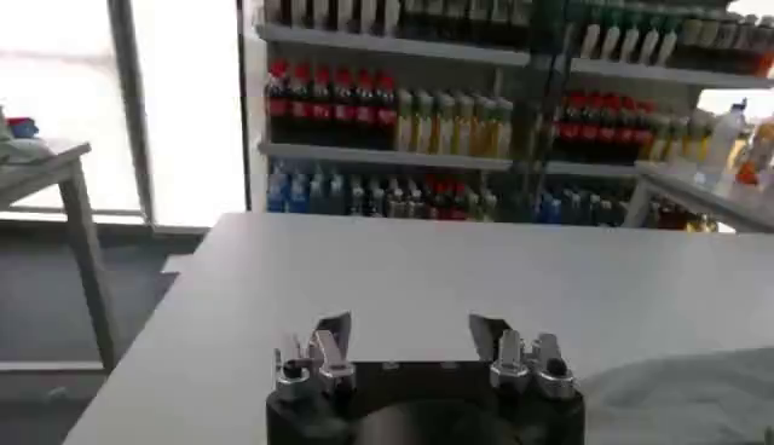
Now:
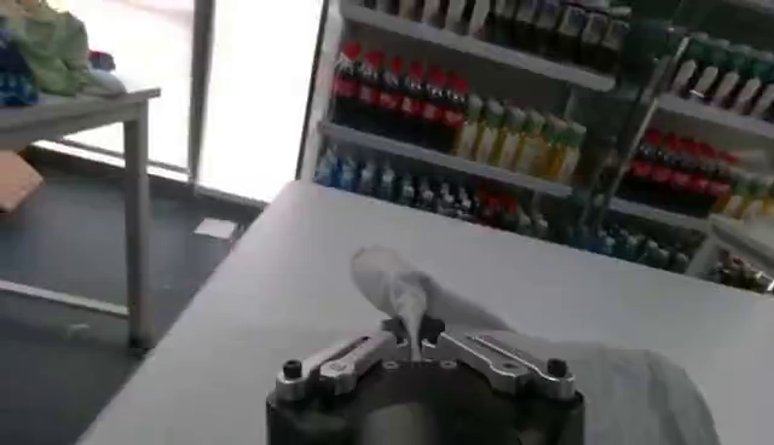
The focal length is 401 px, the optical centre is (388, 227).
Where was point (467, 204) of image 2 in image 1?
[417, 195]
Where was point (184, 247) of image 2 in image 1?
[152, 289]
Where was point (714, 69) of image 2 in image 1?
[616, 29]
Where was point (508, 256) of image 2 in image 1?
[438, 243]
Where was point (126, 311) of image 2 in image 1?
[101, 365]
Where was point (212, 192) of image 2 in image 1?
[170, 230]
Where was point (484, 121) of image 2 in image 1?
[417, 113]
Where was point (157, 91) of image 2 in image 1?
[87, 146]
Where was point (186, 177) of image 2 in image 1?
[142, 219]
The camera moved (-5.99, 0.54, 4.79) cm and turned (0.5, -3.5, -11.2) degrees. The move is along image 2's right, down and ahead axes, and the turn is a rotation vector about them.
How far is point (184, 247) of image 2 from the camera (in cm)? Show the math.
Same point in image 1: (152, 289)
Lens distortion: small
Without the rotation = (152, 289) rotated by (-0.5, 3.5, 11.2) degrees = (176, 247)
Shift in x = 176 - 184 = -8 px, too small to triangulate
Depth ≈ 173.2 cm
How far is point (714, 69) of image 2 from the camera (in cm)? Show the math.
Same point in image 1: (616, 29)
Lens distortion: small
Without the rotation = (616, 29) rotated by (-0.5, 3.5, 11.2) degrees = (684, 78)
Shift in x = 684 - 714 = -30 px
Pixels from centre = 684 - 388 = 296 px
Depth = (focal length · move right - pixels from centre · move ahead) / shift = (401 · (-5.99) - 296 · 4.79) / (-30) = (-2401.99 - 1417.84) / (-30) = -3819.83 / (-30) = 127.3 cm
